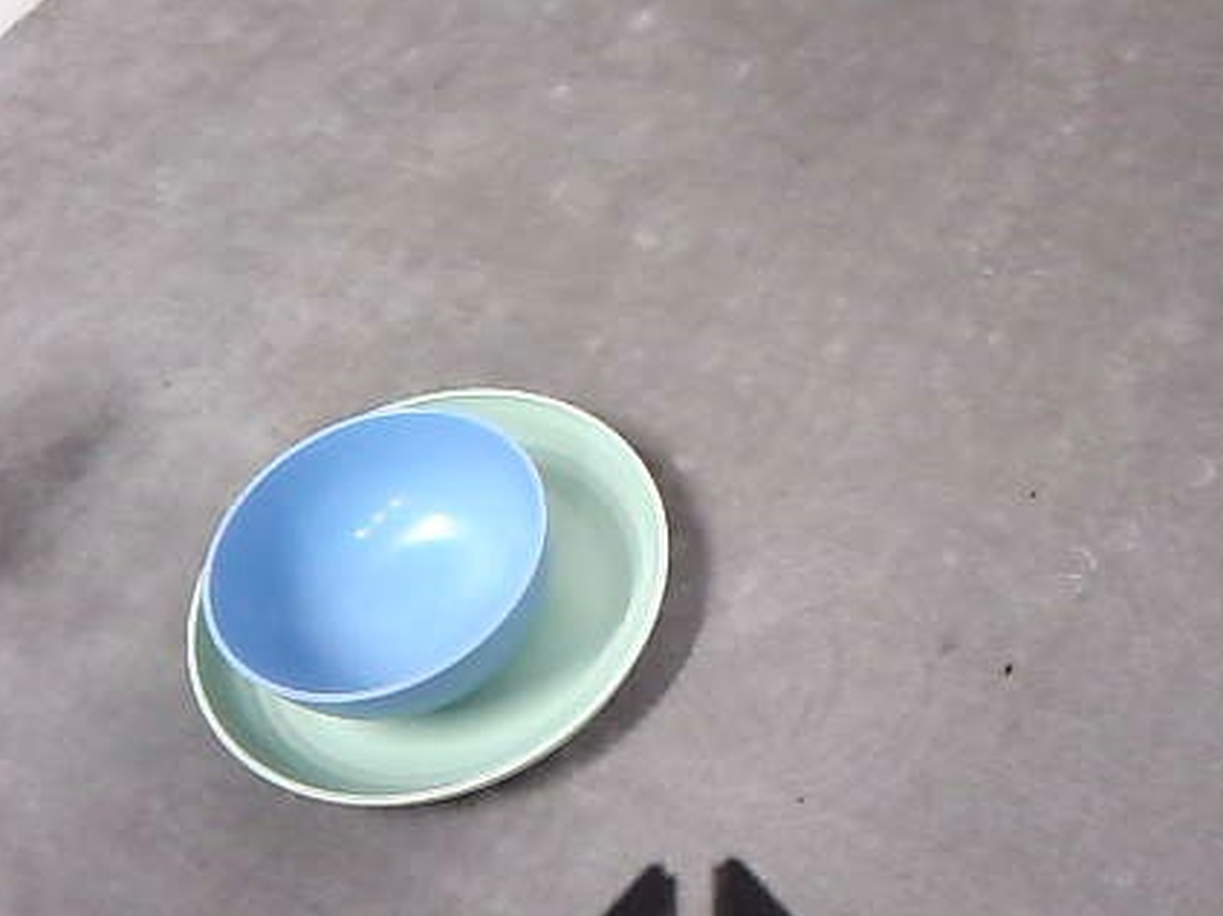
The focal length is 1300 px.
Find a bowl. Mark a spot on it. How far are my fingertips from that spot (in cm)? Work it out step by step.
Where the fingertips would meet: at (698, 907), depth ~ 12.3 cm
Bowl: at (371, 567), depth ~ 54.4 cm
Ahead = object depth - fingertip depth = 54.4 - 12.3 = 42.1 cm
Right of the fingertips ~ -13.3 cm
Down from the fingertips ~ -4.1 cm
Total distance = sqrt(ahead**2 + right**2 + down**2) = sqrt(42.1**2 + (-13.3)**2 + (-4.1)**2) = 44.3 cm
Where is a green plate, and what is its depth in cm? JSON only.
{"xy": [602, 562], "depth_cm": 52.5}
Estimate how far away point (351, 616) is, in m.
0.534
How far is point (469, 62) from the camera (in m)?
0.750
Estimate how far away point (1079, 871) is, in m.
0.439
